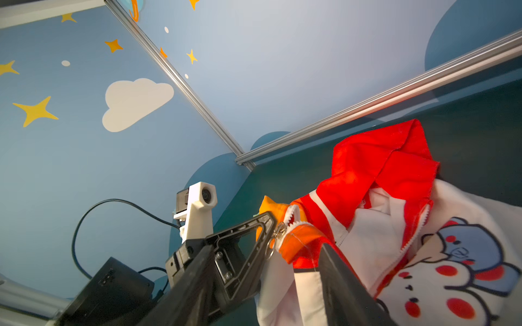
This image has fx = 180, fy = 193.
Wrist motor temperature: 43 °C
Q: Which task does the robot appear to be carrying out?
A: It appears to be handling pieces of cloth or clothing.
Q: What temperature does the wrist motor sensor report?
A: The wrist motor is at 43 °C.
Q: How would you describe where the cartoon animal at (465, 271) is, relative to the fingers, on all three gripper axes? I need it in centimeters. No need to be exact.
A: right by 20 / down by 9 / forward by 5
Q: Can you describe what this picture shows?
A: A tilted view shows dark gripper fingers and another black robotic device near red, white and orange fabric, with a light blue wall patterned with stars and clouds behind.
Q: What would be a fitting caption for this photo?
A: A robot gripper reaches into a pile of colourful fabric beside a wall decorated with stars and a cloud.
